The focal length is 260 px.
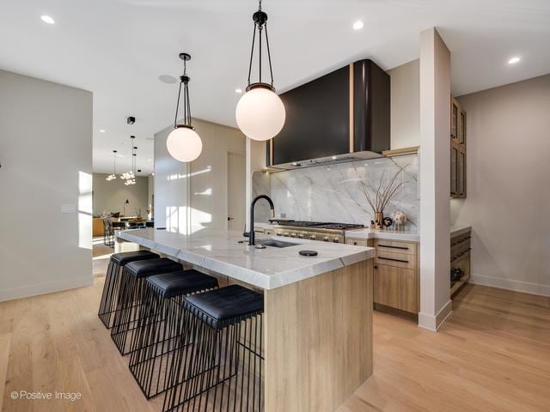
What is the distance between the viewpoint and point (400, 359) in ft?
6.43

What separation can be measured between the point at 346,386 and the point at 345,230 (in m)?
1.62

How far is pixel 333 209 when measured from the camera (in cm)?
375

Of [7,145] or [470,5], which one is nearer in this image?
[470,5]

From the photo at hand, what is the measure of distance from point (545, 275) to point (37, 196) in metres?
6.64

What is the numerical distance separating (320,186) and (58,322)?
3.49m

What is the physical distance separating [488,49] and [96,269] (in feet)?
21.5

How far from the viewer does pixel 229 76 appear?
3.40 meters

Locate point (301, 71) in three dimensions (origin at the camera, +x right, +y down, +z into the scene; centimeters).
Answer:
(33, -171, 328)

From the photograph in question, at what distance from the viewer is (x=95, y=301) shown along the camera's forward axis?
3148 mm

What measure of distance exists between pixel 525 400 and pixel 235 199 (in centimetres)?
486

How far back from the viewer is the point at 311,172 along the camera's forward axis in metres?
4.03

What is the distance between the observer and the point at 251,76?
11.1 feet

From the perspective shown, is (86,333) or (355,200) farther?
(355,200)

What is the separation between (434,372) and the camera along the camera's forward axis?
1.82m

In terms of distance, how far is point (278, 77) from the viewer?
11.3ft

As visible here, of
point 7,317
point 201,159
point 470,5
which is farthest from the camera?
point 201,159

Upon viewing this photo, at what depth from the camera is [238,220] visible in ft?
18.5

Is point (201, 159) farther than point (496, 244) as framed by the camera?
Yes

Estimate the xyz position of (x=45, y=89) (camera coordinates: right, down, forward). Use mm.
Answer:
(-3115, -1578, 3484)

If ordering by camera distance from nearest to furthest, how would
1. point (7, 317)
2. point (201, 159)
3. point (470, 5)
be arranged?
point (470, 5)
point (7, 317)
point (201, 159)

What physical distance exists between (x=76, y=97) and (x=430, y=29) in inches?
177

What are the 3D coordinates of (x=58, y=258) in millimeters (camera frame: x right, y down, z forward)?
(-2976, 728, 3541)
